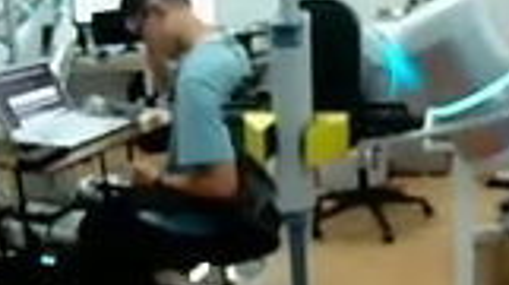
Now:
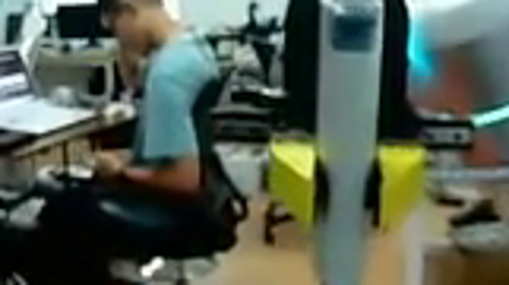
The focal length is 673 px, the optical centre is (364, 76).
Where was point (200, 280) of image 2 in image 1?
[247, 282]
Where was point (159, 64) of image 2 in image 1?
[188, 67]
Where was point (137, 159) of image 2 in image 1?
[172, 167]
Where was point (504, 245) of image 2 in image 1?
out of view
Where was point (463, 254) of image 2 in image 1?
out of view
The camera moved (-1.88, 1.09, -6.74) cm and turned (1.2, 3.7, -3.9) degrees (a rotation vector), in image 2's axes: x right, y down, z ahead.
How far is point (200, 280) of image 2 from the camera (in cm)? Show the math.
Same point in image 1: (247, 282)
Lens distortion: too large to triangulate
Estimated depth ≈ 258.8 cm
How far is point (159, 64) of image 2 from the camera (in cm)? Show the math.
Same point in image 1: (188, 67)
Lens distortion: too large to triangulate
Estimated depth ≈ 172.2 cm
